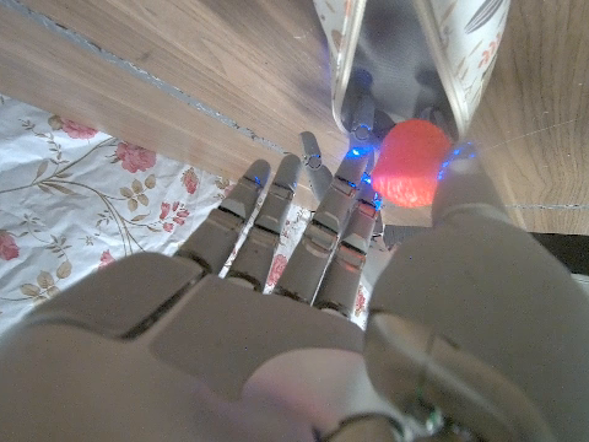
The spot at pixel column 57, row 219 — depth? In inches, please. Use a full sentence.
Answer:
The spot at pixel column 57, row 219 is at a depth of 17.1 inches.
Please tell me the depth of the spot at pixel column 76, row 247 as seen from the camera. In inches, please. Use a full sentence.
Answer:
The camera is separated from the spot at pixel column 76, row 247 by 17.5 inches.
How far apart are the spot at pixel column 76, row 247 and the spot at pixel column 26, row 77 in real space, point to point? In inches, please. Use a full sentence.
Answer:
A straight line from the spot at pixel column 76, row 247 to the spot at pixel column 26, row 77 would be 8.6 inches long.
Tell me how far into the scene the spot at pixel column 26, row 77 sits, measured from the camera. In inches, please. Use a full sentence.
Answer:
The spot at pixel column 26, row 77 is at a depth of 13.1 inches.
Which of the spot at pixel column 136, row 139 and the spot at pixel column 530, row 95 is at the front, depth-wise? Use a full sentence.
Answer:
Between the spot at pixel column 136, row 139 and the spot at pixel column 530, row 95, the lens is nearest to the spot at pixel column 530, row 95.
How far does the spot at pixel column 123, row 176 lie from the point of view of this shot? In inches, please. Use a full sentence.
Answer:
The camera is separated from the spot at pixel column 123, row 176 by 19.3 inches.
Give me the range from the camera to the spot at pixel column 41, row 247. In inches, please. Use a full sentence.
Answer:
The camera is separated from the spot at pixel column 41, row 247 by 16.6 inches.
